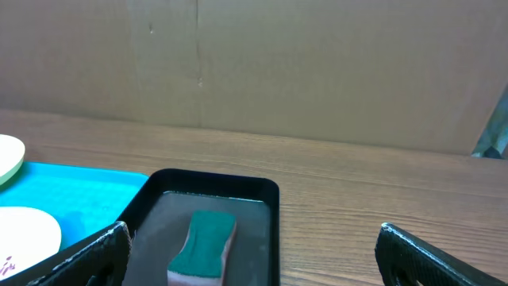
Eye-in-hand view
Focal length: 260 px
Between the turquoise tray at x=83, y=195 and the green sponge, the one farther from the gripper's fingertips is the turquoise tray.
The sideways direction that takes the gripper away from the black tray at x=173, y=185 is right.
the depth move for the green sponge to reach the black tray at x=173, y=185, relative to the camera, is farther
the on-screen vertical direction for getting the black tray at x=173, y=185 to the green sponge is down
